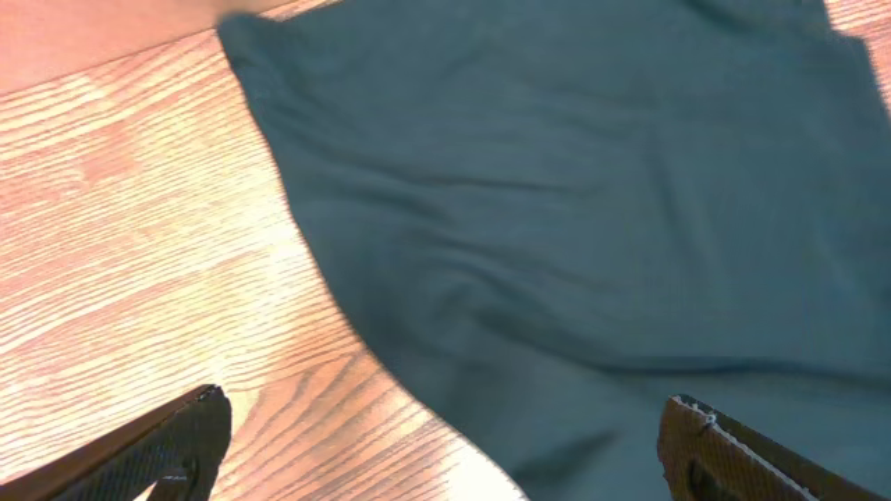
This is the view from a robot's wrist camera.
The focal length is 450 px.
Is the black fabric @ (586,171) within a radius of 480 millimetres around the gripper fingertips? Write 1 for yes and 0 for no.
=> 1
